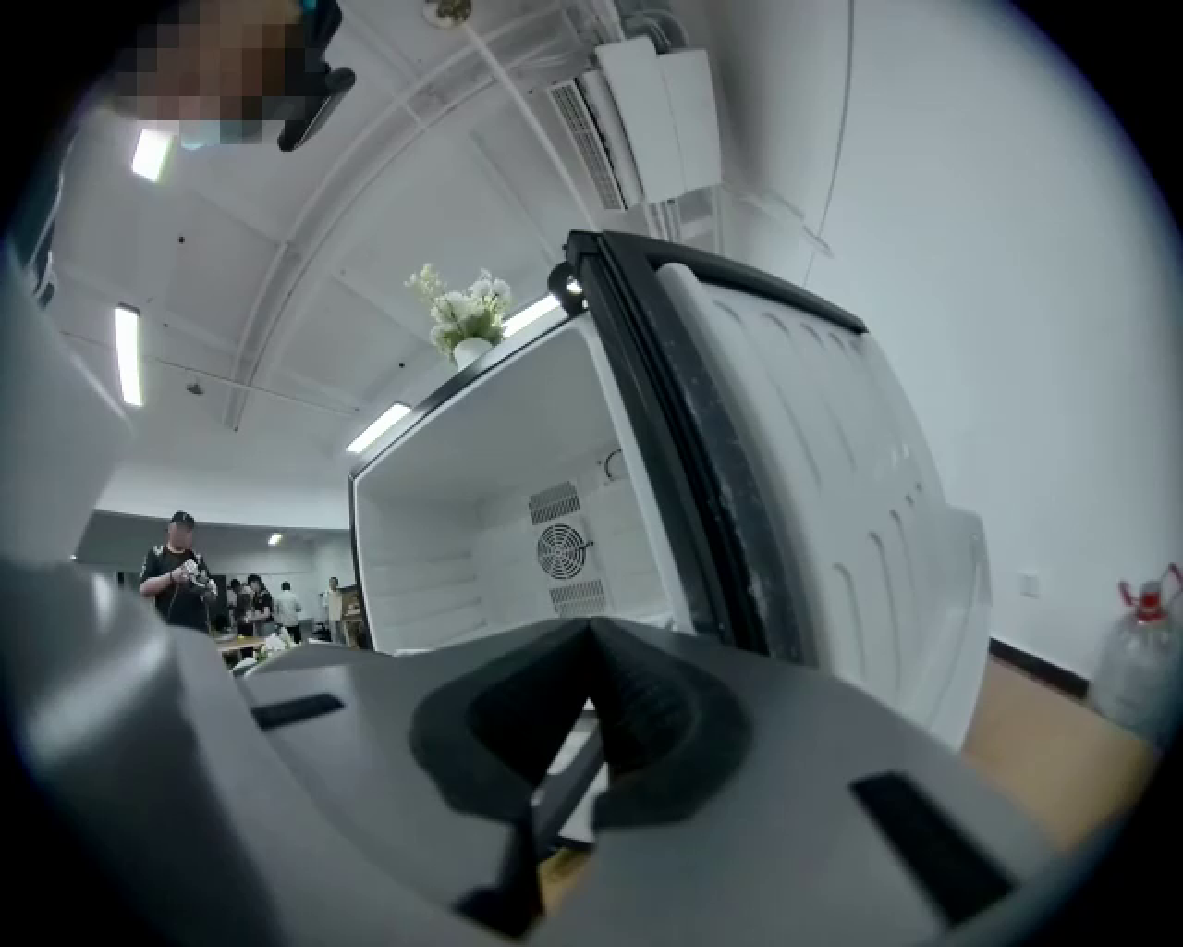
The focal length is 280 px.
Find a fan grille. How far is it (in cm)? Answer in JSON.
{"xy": [561, 544], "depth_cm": 39.6}
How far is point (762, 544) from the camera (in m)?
0.094
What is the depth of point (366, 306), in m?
1.855
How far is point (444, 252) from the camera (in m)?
1.731
